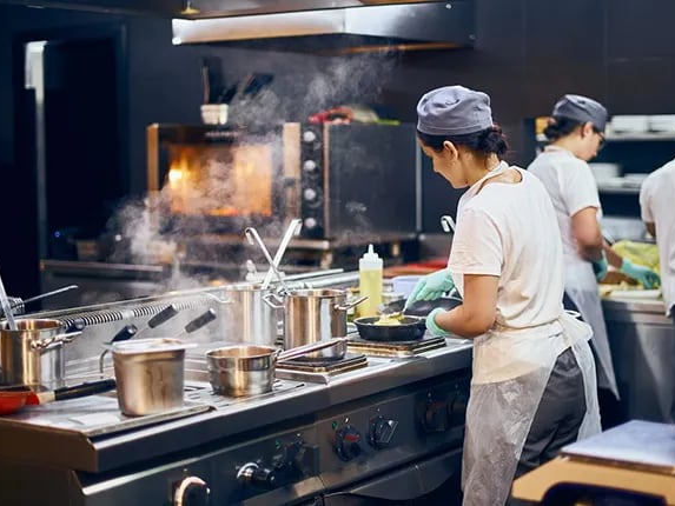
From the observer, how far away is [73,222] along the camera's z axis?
8.72 meters

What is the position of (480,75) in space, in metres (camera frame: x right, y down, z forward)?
(0.78, -0.97, 6.59)

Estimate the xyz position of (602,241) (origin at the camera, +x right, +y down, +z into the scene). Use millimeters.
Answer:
(1182, -50, 5339)

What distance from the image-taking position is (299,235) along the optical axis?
595 centimetres

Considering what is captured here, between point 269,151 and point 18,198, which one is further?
point 18,198

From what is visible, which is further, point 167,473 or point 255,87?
point 255,87

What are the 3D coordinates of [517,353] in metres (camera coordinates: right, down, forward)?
(0.54, 0.30, 3.59)

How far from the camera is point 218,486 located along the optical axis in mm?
3085

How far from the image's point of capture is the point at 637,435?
2.39m

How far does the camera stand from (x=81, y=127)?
28.2 feet

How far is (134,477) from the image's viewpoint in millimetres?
2855

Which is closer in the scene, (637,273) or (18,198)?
(637,273)

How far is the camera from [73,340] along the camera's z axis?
3.57 meters

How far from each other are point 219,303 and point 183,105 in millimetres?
4134

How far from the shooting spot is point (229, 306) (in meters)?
3.97

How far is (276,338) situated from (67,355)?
2.41 ft

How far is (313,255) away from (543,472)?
378 cm

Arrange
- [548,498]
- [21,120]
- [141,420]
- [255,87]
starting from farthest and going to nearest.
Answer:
[21,120] → [255,87] → [141,420] → [548,498]

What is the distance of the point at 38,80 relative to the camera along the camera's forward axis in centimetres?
871

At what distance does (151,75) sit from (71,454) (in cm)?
562

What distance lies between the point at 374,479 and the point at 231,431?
2.40 feet

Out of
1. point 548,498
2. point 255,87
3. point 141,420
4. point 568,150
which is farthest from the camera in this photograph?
point 255,87

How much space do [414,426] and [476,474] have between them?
30 centimetres
